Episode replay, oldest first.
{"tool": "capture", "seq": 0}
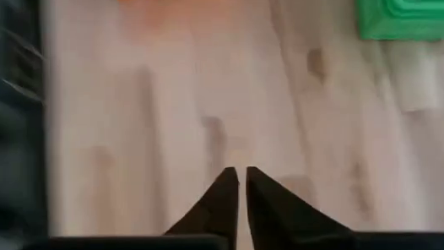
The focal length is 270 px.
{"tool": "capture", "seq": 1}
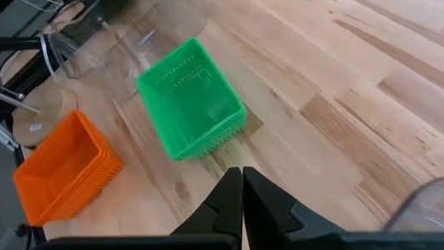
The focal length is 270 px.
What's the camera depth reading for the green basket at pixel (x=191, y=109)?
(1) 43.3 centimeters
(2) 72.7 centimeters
(1)
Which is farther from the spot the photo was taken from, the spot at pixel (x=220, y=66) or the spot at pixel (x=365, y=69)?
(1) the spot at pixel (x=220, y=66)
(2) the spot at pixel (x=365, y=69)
(1)
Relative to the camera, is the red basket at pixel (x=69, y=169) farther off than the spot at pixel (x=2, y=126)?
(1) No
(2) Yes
(1)
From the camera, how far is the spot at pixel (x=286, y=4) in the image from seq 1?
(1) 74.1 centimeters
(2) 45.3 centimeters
(2)
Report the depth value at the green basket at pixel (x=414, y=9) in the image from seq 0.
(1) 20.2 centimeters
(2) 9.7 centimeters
(1)
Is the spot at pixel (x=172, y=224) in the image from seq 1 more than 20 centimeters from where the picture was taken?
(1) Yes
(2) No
(1)
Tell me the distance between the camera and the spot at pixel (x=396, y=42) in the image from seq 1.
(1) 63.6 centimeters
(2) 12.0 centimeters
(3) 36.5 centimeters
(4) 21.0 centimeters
(3)
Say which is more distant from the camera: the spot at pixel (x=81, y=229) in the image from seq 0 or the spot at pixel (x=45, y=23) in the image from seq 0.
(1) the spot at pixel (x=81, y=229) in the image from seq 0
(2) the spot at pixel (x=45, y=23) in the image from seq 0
(2)
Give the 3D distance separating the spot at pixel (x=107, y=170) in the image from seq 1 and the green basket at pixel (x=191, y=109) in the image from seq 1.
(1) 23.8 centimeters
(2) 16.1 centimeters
(2)
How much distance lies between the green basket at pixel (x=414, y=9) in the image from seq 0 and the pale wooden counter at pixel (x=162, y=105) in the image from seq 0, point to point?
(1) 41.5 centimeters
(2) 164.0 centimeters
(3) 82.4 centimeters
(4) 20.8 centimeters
(4)
